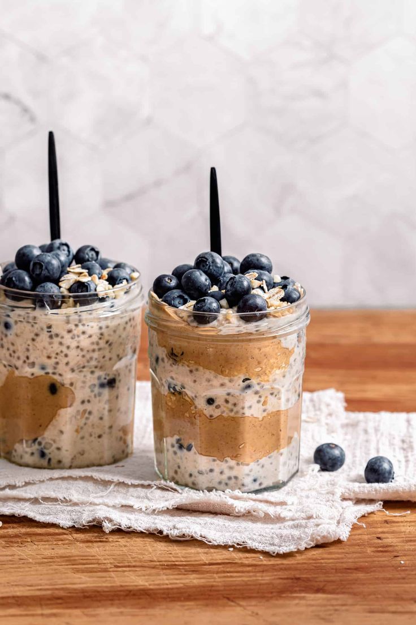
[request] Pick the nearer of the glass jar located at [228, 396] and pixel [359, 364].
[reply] glass jar located at [228, 396]
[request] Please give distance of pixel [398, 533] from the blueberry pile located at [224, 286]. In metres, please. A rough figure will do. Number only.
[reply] 0.15
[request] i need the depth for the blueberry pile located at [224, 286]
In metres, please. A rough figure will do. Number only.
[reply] 0.64
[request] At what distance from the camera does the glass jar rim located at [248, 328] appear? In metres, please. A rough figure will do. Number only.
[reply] 0.62
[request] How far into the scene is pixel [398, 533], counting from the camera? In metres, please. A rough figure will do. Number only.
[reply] 0.61
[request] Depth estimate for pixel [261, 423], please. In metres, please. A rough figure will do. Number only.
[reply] 0.64
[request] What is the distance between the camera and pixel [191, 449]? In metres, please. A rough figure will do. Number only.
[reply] 0.64
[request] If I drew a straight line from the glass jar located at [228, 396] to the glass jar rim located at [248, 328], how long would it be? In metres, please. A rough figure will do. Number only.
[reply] 0.04
